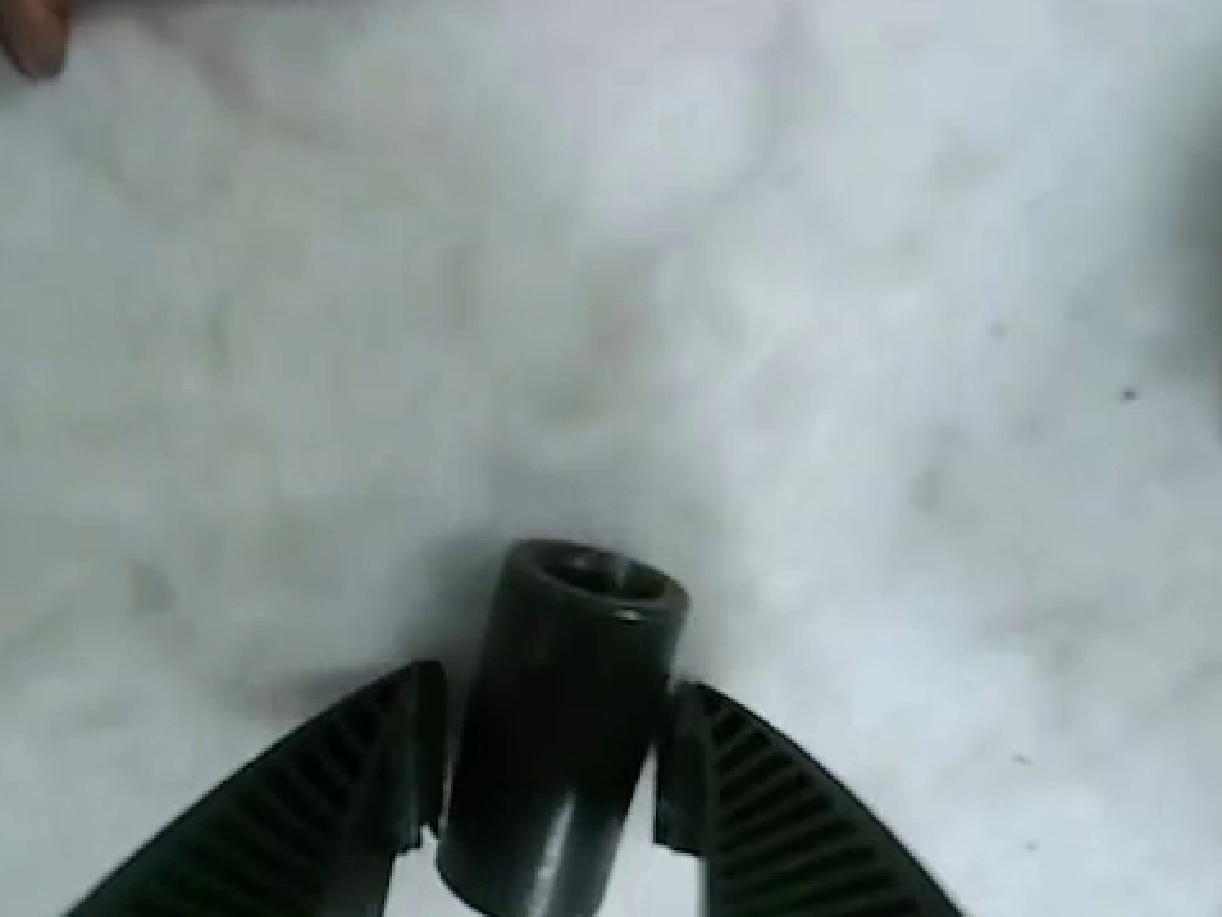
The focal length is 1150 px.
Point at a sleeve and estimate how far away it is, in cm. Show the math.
Position in the image: (559, 715)
Endpoints: (464, 712), (644, 761)
Span in the image = √((644 - 464)² + (761 - 712)²) = 187 px
True span ≈ 2.0 cm
Depth = focal length · true span / span in the image = 1150 · 2.0 / 187 = 12.3 cm
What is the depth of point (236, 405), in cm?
11.8
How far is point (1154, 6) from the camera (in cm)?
10.4
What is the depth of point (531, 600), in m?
0.12
